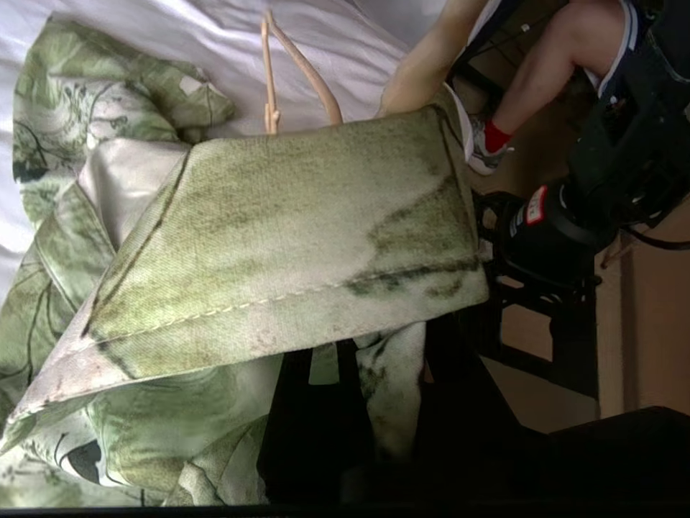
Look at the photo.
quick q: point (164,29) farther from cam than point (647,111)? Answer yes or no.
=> Yes
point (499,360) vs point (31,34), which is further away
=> point (499,360)
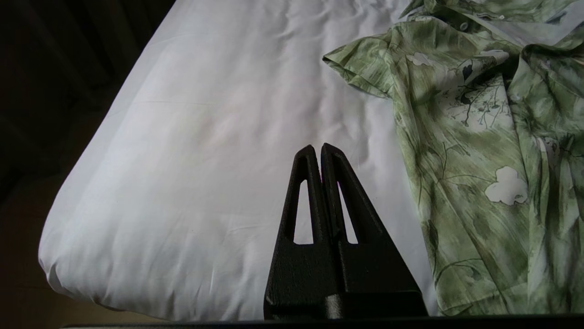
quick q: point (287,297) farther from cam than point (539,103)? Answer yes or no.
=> No
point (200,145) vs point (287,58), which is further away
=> point (287,58)
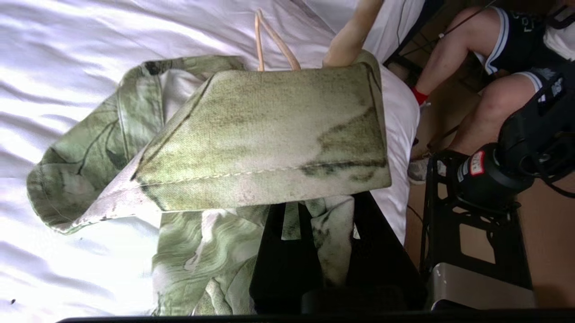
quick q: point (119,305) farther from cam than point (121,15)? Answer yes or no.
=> No
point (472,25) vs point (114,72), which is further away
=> point (472,25)
